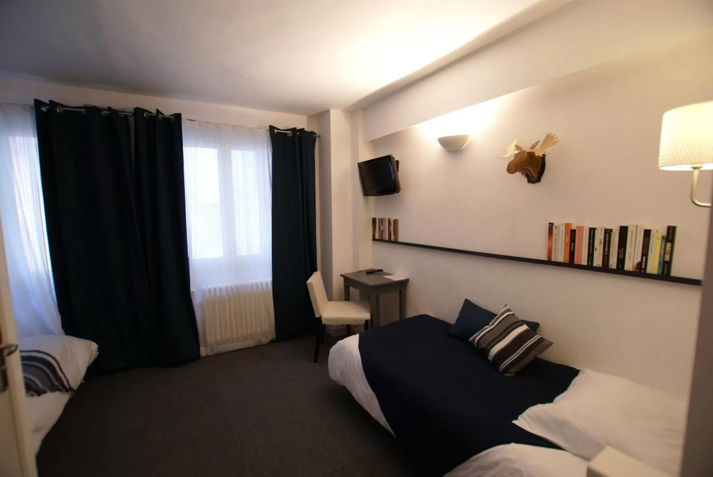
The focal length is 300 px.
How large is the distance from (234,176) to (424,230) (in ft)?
6.66

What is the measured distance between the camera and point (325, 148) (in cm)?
351

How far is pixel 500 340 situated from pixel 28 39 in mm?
3485

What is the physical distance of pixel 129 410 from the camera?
2.23m

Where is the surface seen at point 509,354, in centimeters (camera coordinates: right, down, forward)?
(93, 71, 183)

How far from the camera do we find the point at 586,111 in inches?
69.2

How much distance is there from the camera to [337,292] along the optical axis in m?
3.60

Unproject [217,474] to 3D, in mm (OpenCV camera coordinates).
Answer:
(-789, 1334, 1705)

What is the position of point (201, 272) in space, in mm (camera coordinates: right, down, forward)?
(-1584, 345, 3070)

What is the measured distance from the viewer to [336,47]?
6.63 ft

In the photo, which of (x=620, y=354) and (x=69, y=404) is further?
(x=69, y=404)

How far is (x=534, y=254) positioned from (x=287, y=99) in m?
2.58

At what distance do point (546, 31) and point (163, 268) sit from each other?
11.3 ft

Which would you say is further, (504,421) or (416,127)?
(416,127)

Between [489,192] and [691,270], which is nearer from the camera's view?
[691,270]

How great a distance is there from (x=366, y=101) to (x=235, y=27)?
157cm

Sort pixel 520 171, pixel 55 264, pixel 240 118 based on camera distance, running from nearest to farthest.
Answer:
pixel 520 171 → pixel 55 264 → pixel 240 118

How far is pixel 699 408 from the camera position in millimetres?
541

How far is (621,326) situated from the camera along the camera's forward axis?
167 centimetres

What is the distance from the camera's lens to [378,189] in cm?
319

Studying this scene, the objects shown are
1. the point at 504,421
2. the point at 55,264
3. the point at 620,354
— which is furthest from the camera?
the point at 55,264

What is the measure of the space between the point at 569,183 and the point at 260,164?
2783 millimetres

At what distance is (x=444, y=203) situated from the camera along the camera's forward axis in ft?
8.80
